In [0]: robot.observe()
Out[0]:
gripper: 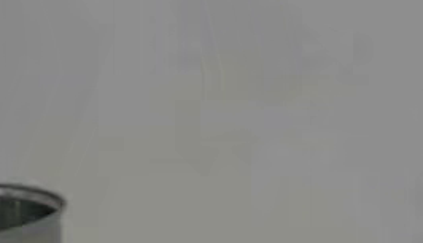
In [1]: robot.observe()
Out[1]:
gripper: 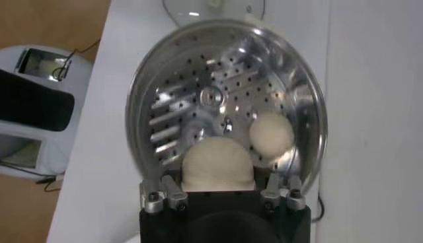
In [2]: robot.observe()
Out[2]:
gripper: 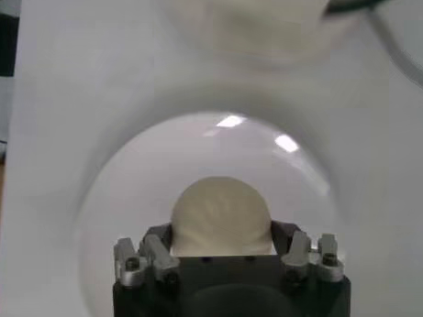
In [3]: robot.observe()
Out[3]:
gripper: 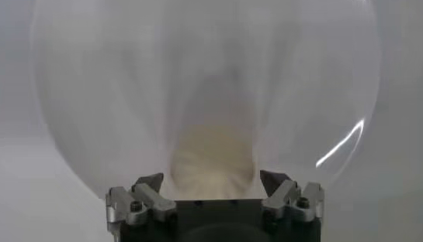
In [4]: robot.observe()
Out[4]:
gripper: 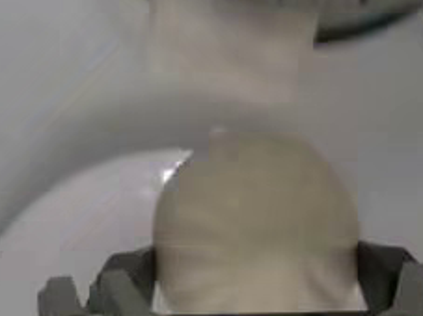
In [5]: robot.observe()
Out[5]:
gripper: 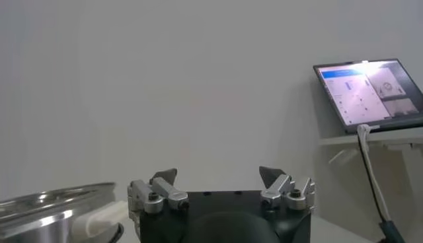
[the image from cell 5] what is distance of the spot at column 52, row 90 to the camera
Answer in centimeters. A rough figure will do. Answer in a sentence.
Seen from the camera, the spot at column 52, row 90 lies at a depth of 60 cm.
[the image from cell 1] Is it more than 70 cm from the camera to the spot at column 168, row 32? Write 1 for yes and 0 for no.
0
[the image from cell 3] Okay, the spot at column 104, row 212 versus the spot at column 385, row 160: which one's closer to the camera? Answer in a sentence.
The spot at column 104, row 212 and the spot at column 385, row 160 differ in depth, and the closer of them is the spot at column 104, row 212.
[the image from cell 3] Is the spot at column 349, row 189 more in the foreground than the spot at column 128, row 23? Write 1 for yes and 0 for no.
0
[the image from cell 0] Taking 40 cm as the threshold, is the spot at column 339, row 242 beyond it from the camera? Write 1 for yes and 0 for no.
1
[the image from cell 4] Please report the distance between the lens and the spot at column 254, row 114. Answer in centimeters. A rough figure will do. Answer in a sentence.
The range from the camera to the spot at column 254, row 114 is 51 cm.
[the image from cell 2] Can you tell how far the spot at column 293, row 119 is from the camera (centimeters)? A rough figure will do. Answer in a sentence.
The photo places the spot at column 293, row 119 at a depth of 40 cm.
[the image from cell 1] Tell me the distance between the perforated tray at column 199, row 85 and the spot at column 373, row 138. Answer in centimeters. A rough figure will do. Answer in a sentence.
A straight line from the perforated tray at column 199, row 85 to the spot at column 373, row 138 would be 54 cm long.
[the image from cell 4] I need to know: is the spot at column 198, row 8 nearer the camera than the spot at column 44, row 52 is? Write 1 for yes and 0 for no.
1
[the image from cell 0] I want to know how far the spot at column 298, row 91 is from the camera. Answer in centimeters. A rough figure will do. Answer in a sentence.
The spot at column 298, row 91 sits 61 cm from the camera.
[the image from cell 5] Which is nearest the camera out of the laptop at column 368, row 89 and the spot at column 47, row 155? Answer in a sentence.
For the laptop at column 368, row 89 versus the spot at column 47, row 155, closer to the camera is the spot at column 47, row 155.
